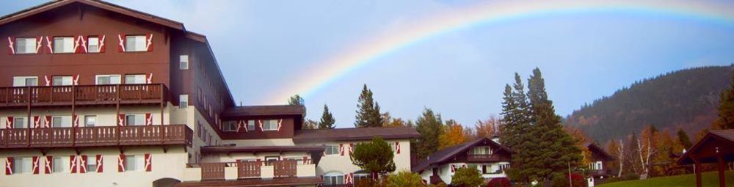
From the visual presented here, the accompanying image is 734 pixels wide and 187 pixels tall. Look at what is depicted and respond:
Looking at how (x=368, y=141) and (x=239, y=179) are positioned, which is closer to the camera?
(x=239, y=179)

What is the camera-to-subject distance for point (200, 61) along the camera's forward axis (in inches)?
1994

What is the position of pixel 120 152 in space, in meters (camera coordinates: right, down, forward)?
(-13.61, 3.29, 44.78)

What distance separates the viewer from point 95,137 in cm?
4384

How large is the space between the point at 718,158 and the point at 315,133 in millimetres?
37287

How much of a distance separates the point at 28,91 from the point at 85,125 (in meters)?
3.50

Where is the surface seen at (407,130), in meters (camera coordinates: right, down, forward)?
(3.31, 3.04, 67.12)

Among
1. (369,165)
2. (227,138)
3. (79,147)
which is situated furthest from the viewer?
(227,138)

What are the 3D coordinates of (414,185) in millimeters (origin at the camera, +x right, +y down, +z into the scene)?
(2893, 5606, 49500)

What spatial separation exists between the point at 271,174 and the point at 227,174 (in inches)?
92.8

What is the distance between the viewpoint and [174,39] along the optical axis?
1879 inches

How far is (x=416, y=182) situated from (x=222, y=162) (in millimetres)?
11840

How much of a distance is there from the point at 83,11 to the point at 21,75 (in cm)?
497

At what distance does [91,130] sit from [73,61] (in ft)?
15.8

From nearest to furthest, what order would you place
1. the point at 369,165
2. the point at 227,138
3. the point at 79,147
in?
the point at 79,147, the point at 369,165, the point at 227,138

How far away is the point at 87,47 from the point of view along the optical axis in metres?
46.4

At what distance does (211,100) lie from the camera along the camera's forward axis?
57.8 m

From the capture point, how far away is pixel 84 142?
4369 centimetres

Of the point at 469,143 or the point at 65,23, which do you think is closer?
the point at 65,23

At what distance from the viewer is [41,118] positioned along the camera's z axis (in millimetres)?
45219

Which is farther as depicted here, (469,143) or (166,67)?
(469,143)

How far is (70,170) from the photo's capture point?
146 ft

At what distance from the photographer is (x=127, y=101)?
44.1m
